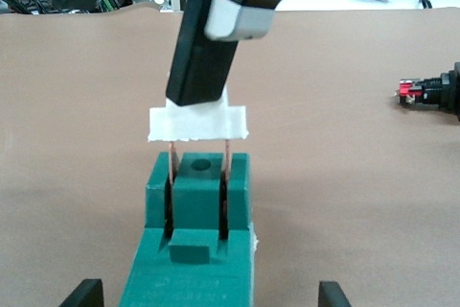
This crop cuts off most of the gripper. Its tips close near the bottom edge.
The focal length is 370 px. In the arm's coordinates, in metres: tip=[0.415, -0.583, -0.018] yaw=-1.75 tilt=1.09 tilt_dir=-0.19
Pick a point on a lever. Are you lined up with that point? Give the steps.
Lever: at (198, 124)
Where the gripper would land if lowered straight down: (209, 304)
Gap right in the image ≈ -0.002 m
Gap up in the image ≈ 0.027 m
Image right, in the arm's axes = (cos(yaw), sin(yaw)) = (cos(-1.75), sin(-1.75)) = (-0.178, -0.984)
Image up, in the arm's axes = (-sin(yaw), cos(yaw)) = (0.984, -0.178)
Move = gap right × image right + gap up × image up = -0.002 × (-0.178, -0.984) + 0.027 × (0.984, -0.178) = (0.027, -0.003) m
Goal = tip + move = (0.415, -0.583) + (0.027, -0.003) = (0.442, -0.586) m
Length of the move = √(0.027² + (-0.003)²) = 0.027 m
Lined up (within 0.02 m)? 0.027 ≥ 0.02, so no
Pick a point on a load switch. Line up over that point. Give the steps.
Load switch: at (196, 207)
Where the gripper would land if lowered straight down: (209, 304)
Gap right in the image ≈ -0.003 m
Gap up in the image ≈ 0.008 m
Image right, in the arm's axes = (cos(yaw), sin(yaw)) = (cos(-1.75), sin(-1.75)) = (-0.178, -0.984)
Image up, in the arm's axes = (-sin(yaw), cos(yaw)) = (0.984, -0.178)
Move = gap right × image right + gap up × image up = -0.003 × (-0.178, -0.984) + 0.008 × (0.984, -0.178) = (0.008, 0.002) m
Goal = tip + move = (0.415, -0.583) + (0.008, 0.002) = (0.423, -0.581) m
Length of the move = √(0.008² + 0.002²) = 0.008 m
Lined up already (within 0.02 m)? 0.008 < 0.02, so yes
